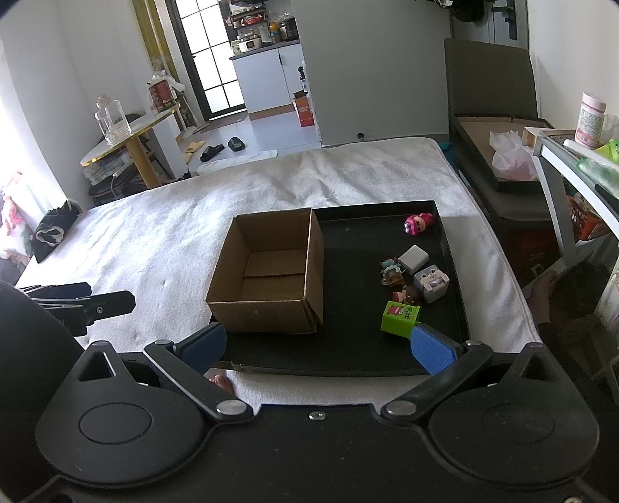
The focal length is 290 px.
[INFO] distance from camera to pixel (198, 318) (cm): 50
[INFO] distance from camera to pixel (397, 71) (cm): 144
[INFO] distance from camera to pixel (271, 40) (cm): 232
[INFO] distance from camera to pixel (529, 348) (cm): 7
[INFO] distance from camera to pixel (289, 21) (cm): 224
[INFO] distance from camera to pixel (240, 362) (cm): 42
